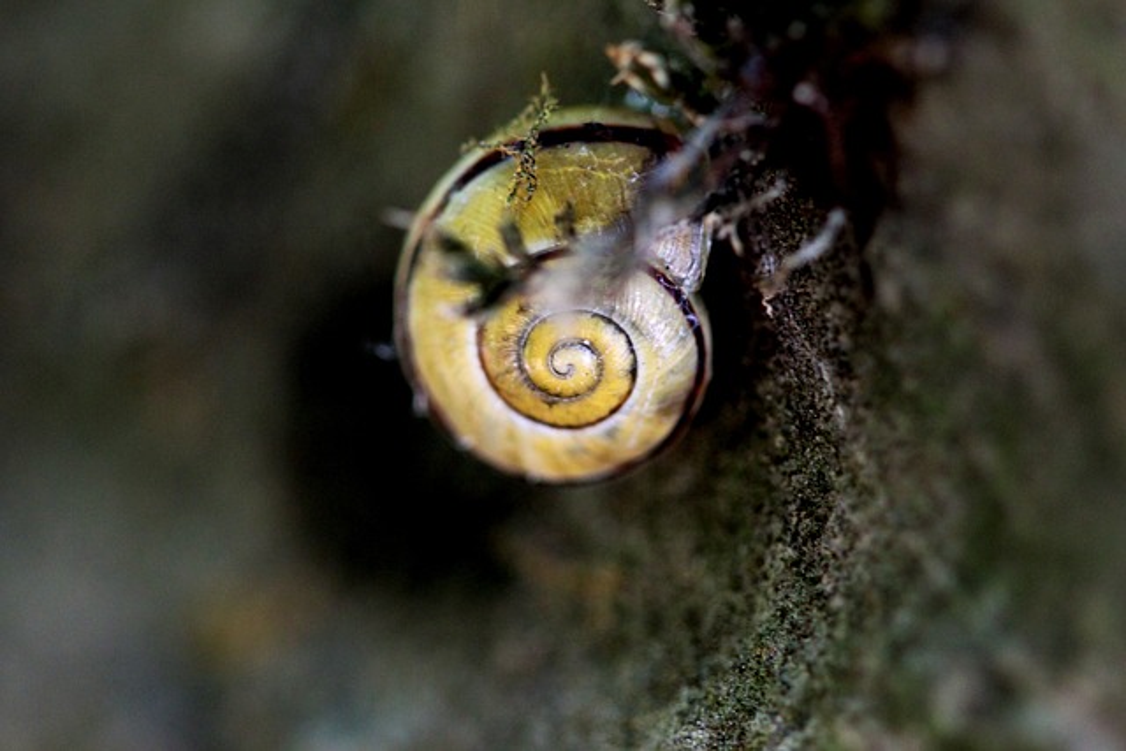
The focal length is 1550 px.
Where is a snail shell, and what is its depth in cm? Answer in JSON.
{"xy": [555, 305], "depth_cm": 8.3}
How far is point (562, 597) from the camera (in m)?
0.107
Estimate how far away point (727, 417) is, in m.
0.091
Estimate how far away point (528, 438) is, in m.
0.091
